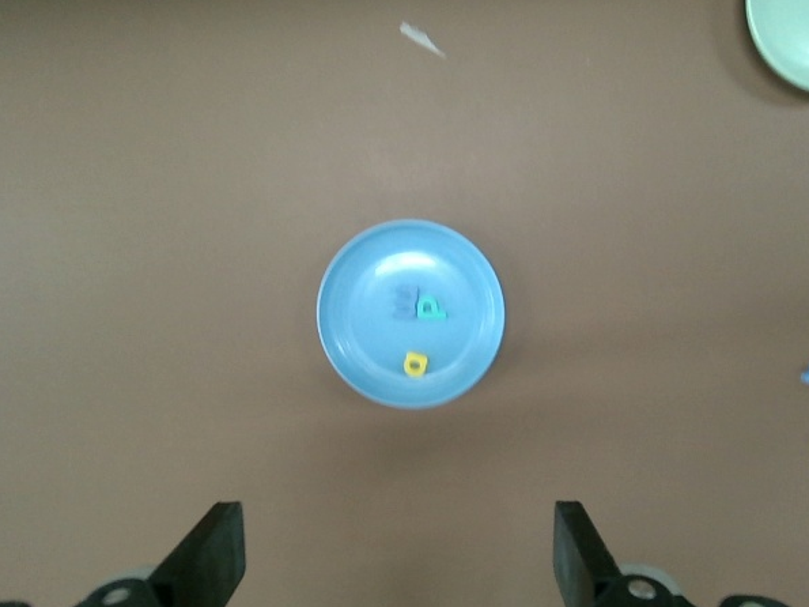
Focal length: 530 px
Prompt: In the approach direction, what's the distance between the fingertips and the blue plate at [409, 294]? [cm] Number only.
Response: 41.0

Prompt: Relative to the claw's center line in the wrist camera, how far up or down is the blue plate at [409, 294]? [cm] Number only. Count up as positive.
Response: 4.7

